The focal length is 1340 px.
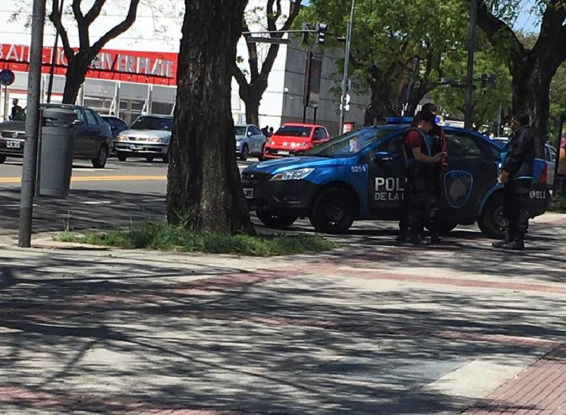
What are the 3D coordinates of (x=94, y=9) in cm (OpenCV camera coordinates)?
(-656, -691, 4684)

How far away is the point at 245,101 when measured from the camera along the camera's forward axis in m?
60.9

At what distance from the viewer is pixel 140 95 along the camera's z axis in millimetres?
67562

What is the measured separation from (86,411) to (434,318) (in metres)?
4.45

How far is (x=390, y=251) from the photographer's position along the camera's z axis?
16422 millimetres

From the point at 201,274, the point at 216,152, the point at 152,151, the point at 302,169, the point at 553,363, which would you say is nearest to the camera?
the point at 553,363

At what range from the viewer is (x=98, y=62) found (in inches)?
2982

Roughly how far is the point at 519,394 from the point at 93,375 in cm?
238

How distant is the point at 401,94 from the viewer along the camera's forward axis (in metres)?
74.5

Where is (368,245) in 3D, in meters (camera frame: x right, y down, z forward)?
(1.10, 0.48, 17.22)

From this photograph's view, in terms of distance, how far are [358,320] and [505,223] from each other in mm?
9553

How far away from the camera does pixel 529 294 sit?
41.1 feet

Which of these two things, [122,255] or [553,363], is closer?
[553,363]

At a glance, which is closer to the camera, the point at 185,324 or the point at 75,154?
the point at 185,324

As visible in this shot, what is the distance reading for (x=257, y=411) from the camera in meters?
6.75

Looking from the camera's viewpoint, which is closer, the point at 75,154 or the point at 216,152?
the point at 216,152

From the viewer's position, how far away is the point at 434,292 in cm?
1223

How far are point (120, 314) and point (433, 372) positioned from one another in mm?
2710

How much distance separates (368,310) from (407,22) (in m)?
51.3

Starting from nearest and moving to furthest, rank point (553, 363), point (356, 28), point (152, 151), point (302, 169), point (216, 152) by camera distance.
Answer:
point (553, 363) < point (216, 152) < point (302, 169) < point (152, 151) < point (356, 28)

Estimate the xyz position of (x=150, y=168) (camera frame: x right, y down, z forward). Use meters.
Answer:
(-3.69, -1.08, 37.59)

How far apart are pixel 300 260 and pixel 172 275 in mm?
2514

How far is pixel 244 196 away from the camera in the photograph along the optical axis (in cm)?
1564
